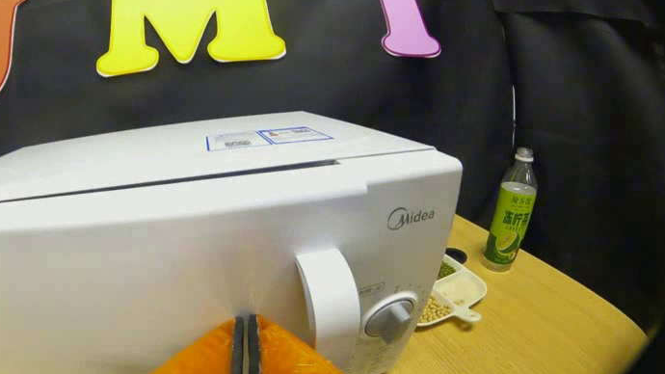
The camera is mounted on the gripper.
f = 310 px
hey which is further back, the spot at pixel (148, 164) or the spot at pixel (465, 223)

spot at pixel (465, 223)

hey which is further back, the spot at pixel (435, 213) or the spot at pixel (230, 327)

spot at pixel (435, 213)

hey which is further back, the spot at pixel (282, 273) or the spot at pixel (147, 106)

spot at pixel (147, 106)

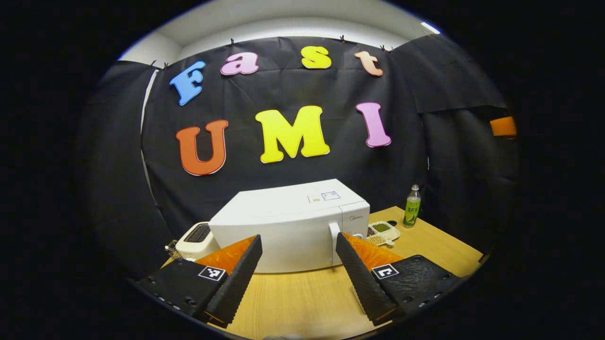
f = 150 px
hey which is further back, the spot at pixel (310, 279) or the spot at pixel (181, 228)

spot at pixel (181, 228)

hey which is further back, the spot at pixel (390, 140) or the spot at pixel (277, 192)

spot at pixel (390, 140)

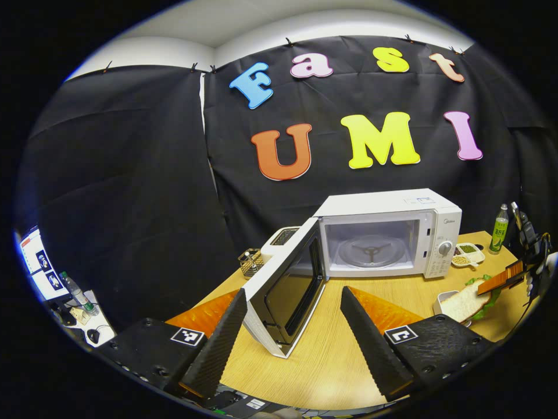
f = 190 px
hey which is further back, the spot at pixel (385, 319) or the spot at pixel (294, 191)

spot at pixel (294, 191)

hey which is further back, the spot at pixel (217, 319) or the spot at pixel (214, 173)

spot at pixel (214, 173)

